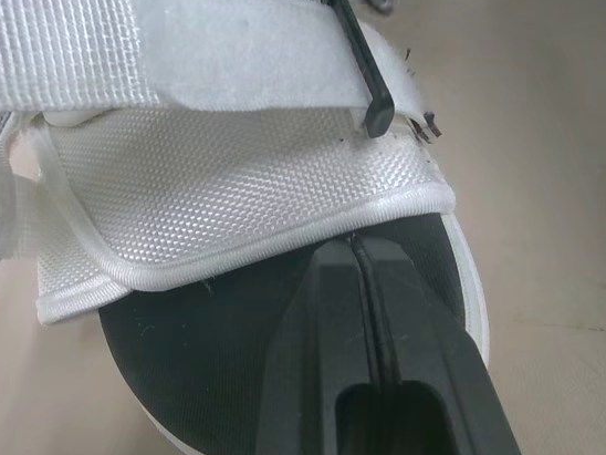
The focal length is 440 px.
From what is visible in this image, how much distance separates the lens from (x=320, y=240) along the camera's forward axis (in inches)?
3.71

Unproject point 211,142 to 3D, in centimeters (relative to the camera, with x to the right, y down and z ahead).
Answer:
(-2.0, -1.9, 9.5)

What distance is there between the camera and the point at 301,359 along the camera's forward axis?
0.061 meters

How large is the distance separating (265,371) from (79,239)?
0.073 metres

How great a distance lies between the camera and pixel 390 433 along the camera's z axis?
0.061 meters

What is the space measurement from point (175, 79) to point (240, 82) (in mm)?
10

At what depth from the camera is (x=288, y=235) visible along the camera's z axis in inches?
3.66

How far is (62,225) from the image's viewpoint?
0.112 m

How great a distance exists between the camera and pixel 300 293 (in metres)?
0.074

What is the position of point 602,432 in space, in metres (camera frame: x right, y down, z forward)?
(0.061, 0.042, 0.086)

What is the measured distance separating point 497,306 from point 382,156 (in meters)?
0.048

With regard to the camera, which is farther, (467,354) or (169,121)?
(169,121)

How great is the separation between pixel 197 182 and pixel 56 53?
1.71 inches

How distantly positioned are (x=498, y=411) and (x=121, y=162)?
91 mm

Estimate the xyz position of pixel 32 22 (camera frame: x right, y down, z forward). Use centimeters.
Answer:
(-3.8, -2.9, 6.2)

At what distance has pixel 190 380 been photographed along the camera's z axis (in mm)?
99

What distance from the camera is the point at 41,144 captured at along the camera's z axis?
116 mm

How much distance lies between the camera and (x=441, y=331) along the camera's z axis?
63 mm

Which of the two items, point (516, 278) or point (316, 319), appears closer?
point (316, 319)

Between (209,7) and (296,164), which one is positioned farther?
(296,164)
